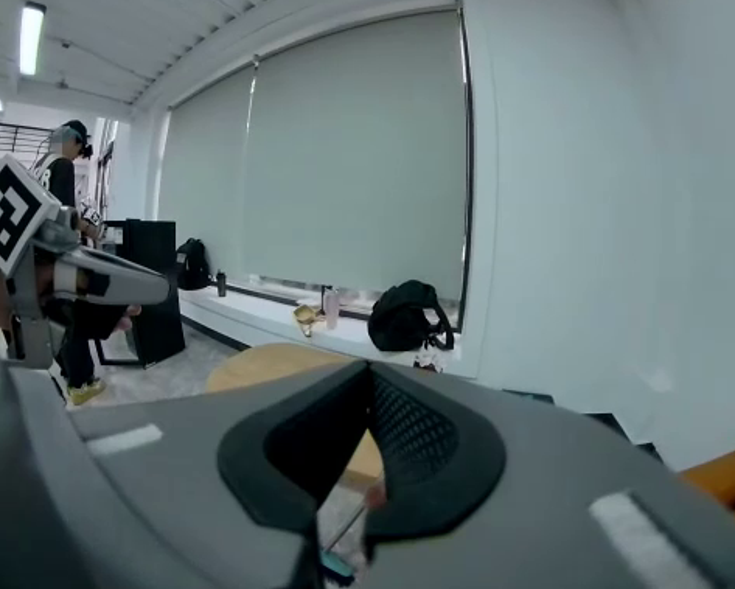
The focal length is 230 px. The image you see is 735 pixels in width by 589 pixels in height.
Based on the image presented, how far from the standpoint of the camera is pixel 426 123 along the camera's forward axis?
1095 millimetres

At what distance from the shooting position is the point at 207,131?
5.603 ft

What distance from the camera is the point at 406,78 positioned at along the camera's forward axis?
1.043m

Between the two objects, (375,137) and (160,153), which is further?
(160,153)

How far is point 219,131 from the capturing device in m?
1.647

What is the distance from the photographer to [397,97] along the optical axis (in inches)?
43.26

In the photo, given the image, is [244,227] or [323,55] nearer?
[323,55]

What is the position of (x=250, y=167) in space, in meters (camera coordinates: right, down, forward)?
(-0.954, -0.992, 1.596)

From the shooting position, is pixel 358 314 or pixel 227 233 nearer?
pixel 358 314

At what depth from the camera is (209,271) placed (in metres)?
2.070

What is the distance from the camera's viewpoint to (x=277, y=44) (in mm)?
1174

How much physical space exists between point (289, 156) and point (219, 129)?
3.293 feet

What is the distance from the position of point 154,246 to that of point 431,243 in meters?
1.865

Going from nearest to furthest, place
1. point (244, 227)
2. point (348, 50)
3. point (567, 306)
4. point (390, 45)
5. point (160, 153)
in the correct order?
point (567, 306) → point (390, 45) → point (348, 50) → point (244, 227) → point (160, 153)

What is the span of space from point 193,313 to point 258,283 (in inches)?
29.78

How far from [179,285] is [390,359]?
2106 millimetres

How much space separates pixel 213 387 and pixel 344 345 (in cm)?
74.2

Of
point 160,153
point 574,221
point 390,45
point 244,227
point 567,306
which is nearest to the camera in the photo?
point 574,221

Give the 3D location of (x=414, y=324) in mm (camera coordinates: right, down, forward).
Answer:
(234, 152, 1187)

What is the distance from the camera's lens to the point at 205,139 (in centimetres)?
173.6

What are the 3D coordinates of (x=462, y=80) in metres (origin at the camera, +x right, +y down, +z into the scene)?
(0.554, -1.208, 0.944)

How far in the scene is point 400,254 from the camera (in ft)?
4.448

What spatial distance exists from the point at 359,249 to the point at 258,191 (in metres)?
0.967
